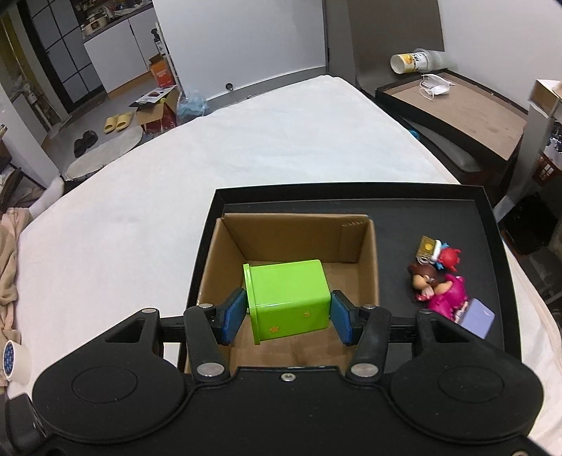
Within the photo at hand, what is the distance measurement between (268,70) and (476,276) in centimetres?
153.4

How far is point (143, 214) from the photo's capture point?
417 mm

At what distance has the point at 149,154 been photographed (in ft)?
1.674

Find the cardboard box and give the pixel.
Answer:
(365, 242)

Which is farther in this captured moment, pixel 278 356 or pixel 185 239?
pixel 185 239

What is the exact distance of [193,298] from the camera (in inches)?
11.46

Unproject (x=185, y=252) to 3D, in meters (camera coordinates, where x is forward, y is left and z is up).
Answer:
(0.363, 0.151, -0.028)

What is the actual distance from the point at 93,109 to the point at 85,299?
2624mm

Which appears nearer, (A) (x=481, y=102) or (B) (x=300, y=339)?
(B) (x=300, y=339)

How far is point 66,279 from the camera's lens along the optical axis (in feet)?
1.200

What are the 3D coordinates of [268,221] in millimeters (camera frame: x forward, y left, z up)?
(252, 19, 12)

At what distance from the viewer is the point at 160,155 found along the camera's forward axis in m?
0.499

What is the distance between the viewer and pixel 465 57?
0.574 m

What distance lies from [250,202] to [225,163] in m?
0.117

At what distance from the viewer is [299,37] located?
1.225 metres

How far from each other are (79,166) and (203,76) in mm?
1029

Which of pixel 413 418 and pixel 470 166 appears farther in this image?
pixel 470 166

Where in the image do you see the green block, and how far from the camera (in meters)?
[288, 298], 0.129 meters

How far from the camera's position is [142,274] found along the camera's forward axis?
353mm
